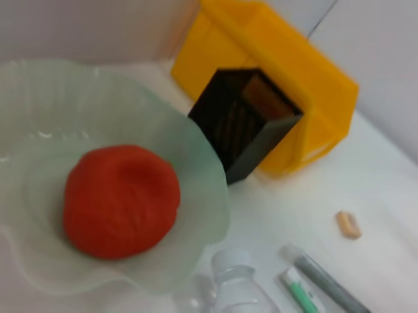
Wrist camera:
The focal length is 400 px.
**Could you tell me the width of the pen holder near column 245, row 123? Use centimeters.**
9.5 centimeters.

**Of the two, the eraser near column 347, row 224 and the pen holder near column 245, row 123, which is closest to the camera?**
The pen holder.

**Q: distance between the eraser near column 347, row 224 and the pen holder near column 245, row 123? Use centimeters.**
22.4 centimeters.

